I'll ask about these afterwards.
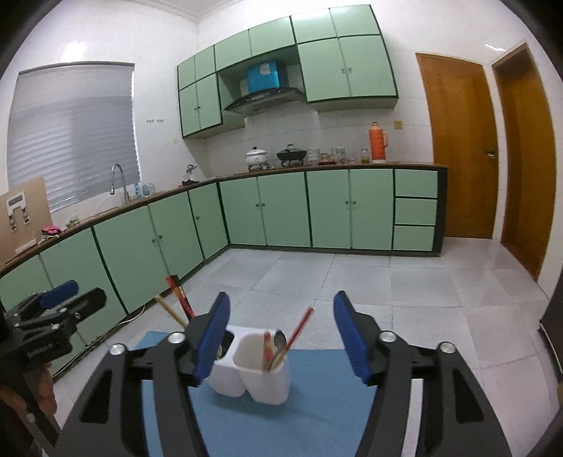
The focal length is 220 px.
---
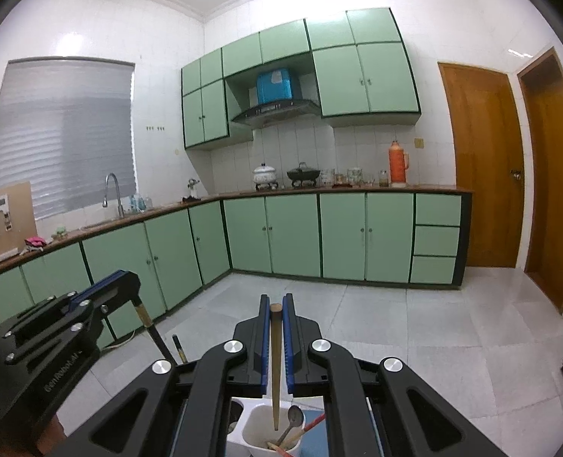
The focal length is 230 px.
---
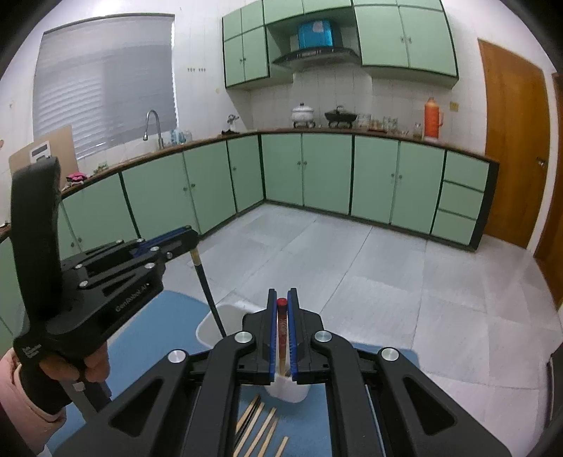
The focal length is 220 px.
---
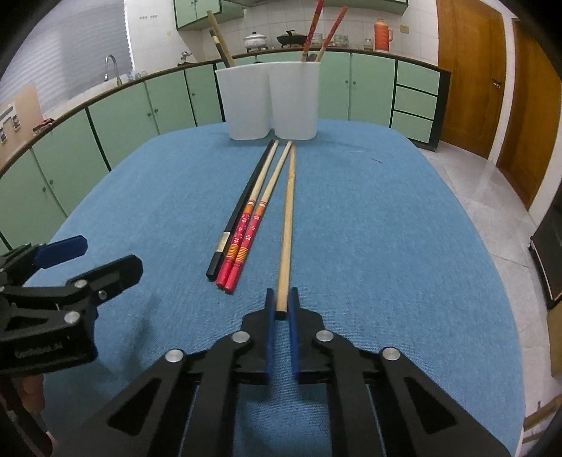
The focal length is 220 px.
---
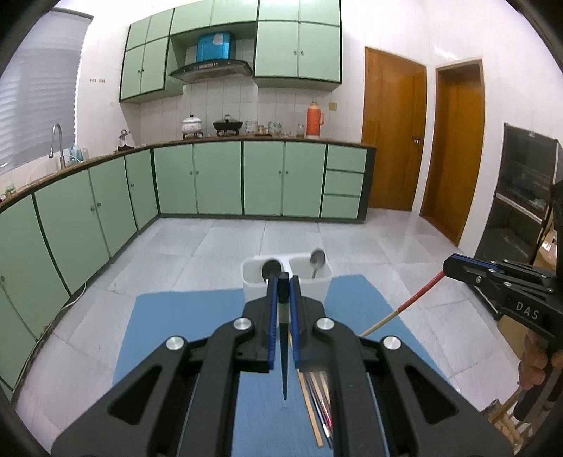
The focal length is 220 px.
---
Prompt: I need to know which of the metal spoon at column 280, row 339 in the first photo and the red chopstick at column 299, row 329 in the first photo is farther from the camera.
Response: metal spoon

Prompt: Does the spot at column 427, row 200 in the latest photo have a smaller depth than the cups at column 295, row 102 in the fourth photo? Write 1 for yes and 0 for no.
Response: 0

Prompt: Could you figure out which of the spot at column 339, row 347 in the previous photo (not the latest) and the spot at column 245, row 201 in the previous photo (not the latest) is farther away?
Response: spot at column 245, row 201 in the previous photo (not the latest)

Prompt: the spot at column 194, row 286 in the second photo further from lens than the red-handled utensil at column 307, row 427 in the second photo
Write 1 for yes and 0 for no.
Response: 1

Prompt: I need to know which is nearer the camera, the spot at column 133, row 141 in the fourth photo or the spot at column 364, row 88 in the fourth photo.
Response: spot at column 133, row 141 in the fourth photo

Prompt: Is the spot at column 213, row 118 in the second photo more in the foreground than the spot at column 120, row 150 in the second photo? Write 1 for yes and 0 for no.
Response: 0

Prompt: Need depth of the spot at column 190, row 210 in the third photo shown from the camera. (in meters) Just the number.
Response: 1.53

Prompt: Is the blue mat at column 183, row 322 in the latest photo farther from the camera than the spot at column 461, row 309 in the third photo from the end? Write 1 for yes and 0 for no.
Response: 0

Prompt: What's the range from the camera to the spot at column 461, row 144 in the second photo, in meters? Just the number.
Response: 1.58

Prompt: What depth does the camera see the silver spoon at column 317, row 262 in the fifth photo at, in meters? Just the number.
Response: 0.39

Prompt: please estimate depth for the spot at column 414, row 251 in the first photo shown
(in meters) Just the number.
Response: 1.60

